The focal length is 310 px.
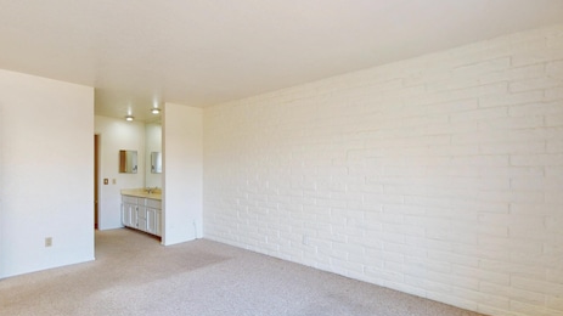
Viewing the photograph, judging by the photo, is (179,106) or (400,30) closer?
(400,30)

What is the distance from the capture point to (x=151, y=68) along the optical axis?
343 centimetres

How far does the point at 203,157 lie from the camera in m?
5.68

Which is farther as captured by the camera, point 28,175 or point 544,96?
point 28,175

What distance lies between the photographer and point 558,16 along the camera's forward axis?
106 inches

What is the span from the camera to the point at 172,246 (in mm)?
4958

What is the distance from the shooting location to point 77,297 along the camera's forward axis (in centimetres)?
284

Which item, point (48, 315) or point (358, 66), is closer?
point (48, 315)

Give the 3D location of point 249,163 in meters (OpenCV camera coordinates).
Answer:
(-0.54, 0.09, 4.98)

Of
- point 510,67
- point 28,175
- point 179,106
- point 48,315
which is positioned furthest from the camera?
point 179,106

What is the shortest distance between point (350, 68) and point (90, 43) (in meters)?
2.76

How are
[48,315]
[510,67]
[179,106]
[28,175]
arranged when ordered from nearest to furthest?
[48,315]
[510,67]
[28,175]
[179,106]

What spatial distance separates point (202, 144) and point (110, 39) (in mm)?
3174

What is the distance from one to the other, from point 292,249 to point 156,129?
15.0ft

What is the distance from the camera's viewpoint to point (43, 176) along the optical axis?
3.64 meters

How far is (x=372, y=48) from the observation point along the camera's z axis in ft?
10.4

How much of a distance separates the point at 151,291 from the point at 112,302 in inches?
16.0

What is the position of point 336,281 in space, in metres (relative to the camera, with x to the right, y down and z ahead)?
(0.62, 1.45, 3.68)

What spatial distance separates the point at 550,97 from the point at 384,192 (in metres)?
1.55

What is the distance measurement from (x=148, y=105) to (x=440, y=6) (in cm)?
449

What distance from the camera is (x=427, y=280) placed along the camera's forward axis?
3308 mm

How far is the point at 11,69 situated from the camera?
3316 mm

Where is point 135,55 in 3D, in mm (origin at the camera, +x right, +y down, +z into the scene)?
(-1491, -1042, 3020)
